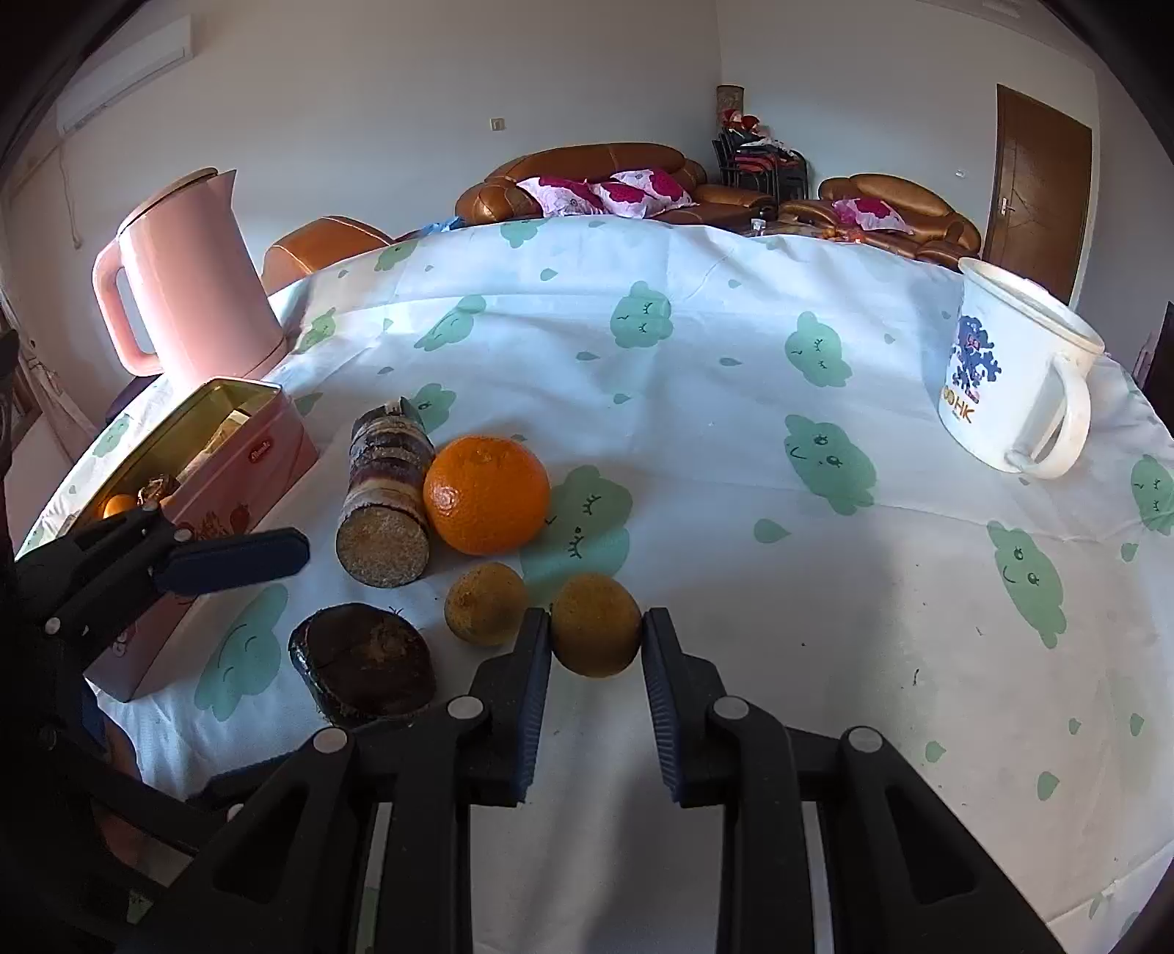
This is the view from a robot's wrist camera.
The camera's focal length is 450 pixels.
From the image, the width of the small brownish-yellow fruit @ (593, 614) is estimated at 0.023 m.
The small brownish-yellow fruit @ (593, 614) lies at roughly 0.111 m from the camera.
